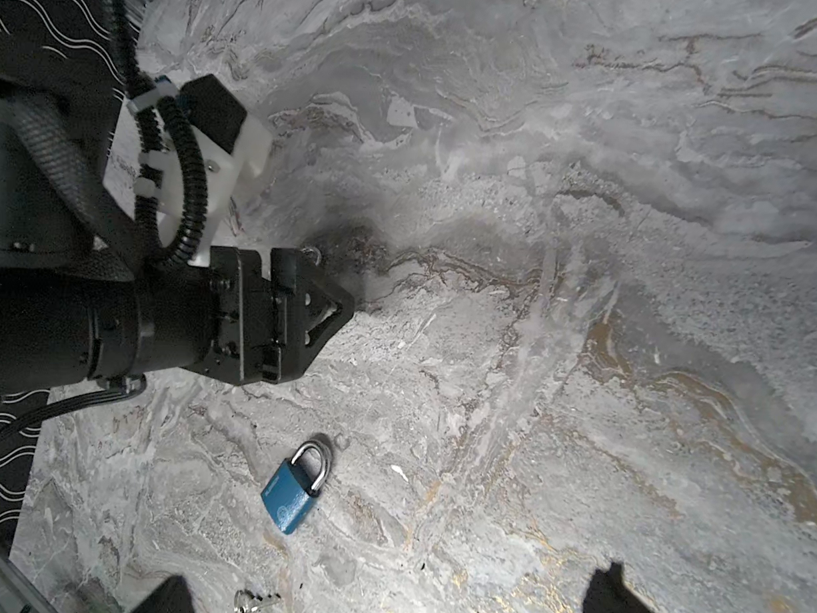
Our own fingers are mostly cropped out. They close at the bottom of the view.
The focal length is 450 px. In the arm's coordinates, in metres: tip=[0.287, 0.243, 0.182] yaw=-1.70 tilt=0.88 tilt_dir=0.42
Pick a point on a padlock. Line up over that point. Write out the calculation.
Padlock: at (293, 488)
Spot straight below the gripper: (558, 520)
Offset right in the image ≈ -0.174 m
Offset up in the image ≈ 0.014 m
Image right, in the arm's axes = (cos(yaw), sin(yaw)) = (cos(-1.70), sin(-1.70)) = (-0.129, -0.992)
Image up, in the arm's axes = (-sin(yaw), cos(yaw)) = (0.992, -0.129)
Move = offset right × image right + offset up × image up = -0.174 × (-0.129, -0.992) + 0.014 × (0.992, -0.129) = (0.036, 0.171) m
Goal = tip + move = (0.287, 0.243) + (0.036, 0.171) = (0.323, 0.414) m
Length of the move = √(0.036² + 0.171²) = 0.175 m
Lined up already (within 0.02 m)? 0.175 ≥ 0.02, so no
